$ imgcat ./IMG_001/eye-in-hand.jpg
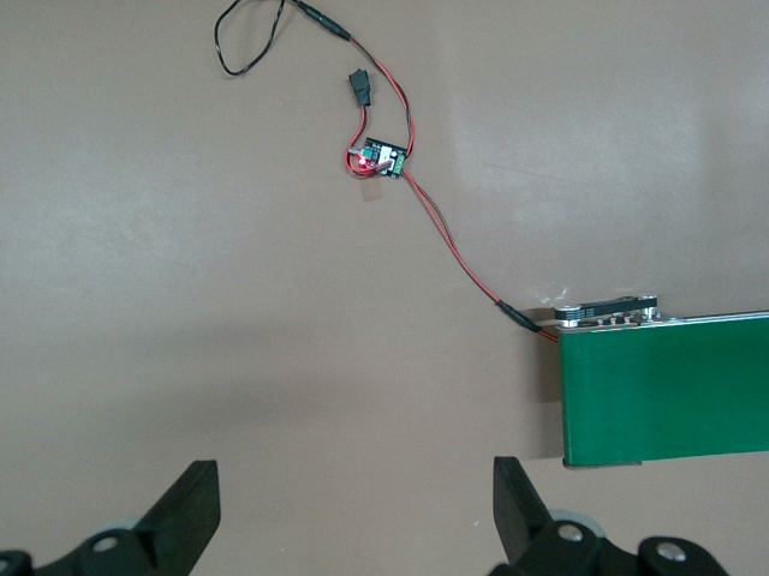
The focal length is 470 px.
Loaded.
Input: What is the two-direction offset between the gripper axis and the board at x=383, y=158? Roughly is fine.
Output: 0 centimeters to the right, 18 centimeters up
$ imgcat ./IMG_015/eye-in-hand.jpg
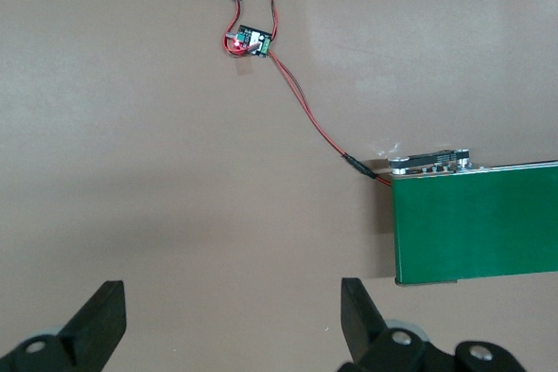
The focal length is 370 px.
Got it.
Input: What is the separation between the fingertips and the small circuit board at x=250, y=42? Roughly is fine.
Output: approx. 42 centimeters
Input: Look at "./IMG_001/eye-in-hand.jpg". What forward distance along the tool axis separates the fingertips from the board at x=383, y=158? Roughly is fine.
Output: approx. 38 centimeters
